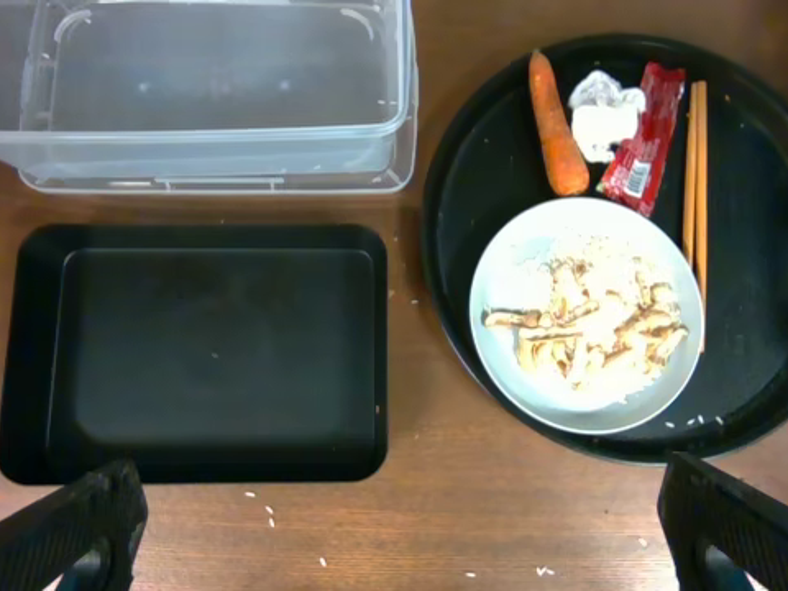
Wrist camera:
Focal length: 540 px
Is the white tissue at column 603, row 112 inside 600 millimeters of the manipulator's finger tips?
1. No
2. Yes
2
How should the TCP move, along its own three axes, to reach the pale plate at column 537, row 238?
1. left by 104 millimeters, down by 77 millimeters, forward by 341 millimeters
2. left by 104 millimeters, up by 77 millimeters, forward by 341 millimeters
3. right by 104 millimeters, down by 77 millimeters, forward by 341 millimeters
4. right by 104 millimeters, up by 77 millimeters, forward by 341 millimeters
3
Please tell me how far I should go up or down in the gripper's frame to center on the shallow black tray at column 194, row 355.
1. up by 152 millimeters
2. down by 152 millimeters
2
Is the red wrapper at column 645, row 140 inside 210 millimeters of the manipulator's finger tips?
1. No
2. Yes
1
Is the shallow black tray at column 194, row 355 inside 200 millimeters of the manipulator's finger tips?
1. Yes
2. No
2
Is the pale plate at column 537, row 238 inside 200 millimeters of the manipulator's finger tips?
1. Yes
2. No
2
